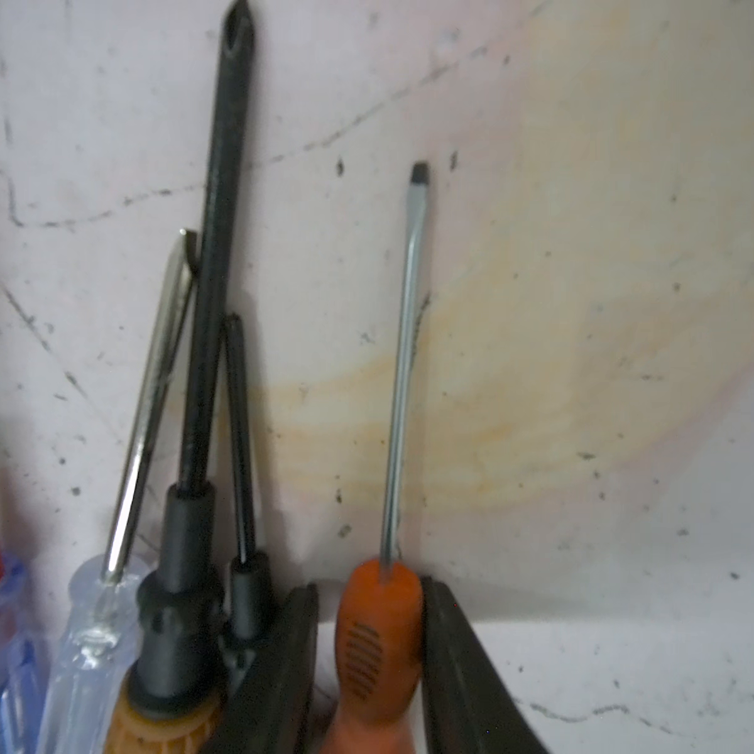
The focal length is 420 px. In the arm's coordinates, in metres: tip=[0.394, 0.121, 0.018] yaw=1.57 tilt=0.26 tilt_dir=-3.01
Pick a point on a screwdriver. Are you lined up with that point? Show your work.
Screwdriver: at (379, 639)
Where the gripper would land: (365, 612)
Offset right in the picture ≈ 0.003 m
Offset up in the picture ≈ 0.005 m (as if seen from straight overhead; perspective puts the point's pixel below the landing spot)
Picture right, in the arm's axes = (cos(yaw), sin(yaw)) = (cos(1.57), sin(1.57)) = (0.001, 1.000)
Picture up, in the arm's axes = (-sin(yaw), cos(yaw)) = (-1.000, 0.001)
Move = offset right × picture right + offset up × picture up = 0.003 × (0.001, 1.000) + 0.005 × (-1.000, 0.001) = (-0.005, 0.003) m
New position = tip + move = (0.394, 0.121) + (-0.005, 0.003) = (0.389, 0.124) m
Length of the move = √((-0.005)² + 0.003²) = 0.006 m
Lined up (within 0.02 m)? 0.006 < 0.02, so yes
